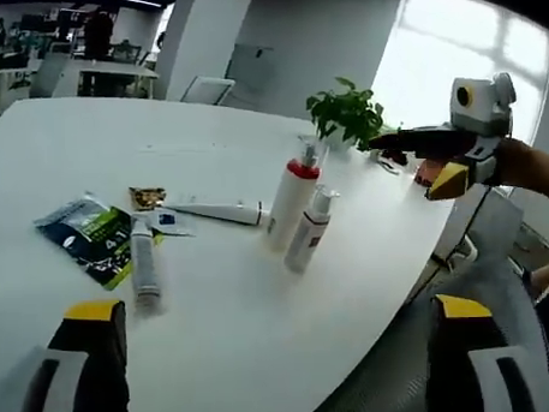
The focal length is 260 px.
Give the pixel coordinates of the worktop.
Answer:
[33, 139]

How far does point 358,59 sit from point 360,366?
290.4cm

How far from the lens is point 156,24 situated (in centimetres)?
482.1

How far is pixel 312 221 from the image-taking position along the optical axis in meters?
0.315

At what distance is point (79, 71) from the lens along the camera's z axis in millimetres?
1481

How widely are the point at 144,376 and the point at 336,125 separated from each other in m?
1.096

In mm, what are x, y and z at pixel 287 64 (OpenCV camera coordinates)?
(168, -1840, 2950)

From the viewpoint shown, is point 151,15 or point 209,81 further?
point 151,15

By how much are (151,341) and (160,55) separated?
3.373 meters

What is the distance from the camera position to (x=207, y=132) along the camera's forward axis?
0.785 meters

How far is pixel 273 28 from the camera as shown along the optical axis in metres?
2.986

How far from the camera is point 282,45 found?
2.941 m

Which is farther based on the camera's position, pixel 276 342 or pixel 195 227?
pixel 195 227

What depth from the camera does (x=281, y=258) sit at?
1.206 ft

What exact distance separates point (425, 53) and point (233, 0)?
7.524 feet

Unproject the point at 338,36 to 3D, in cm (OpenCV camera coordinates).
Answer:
(75.0, -197.9, 244.5)

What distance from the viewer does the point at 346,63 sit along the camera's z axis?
246.5 centimetres

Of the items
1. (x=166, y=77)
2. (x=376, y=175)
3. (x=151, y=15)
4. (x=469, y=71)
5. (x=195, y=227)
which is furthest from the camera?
(x=151, y=15)
